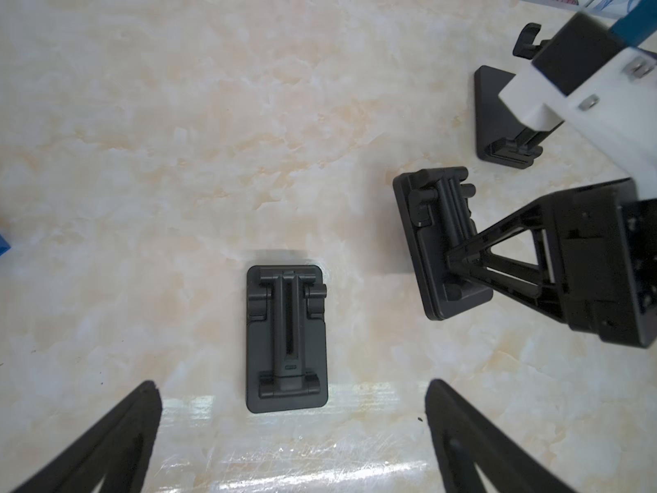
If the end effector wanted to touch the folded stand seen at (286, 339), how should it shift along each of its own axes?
left: 0.7 centimeters, down: 8.1 centimeters, forward: 10.5 centimeters
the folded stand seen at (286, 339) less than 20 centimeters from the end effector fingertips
yes
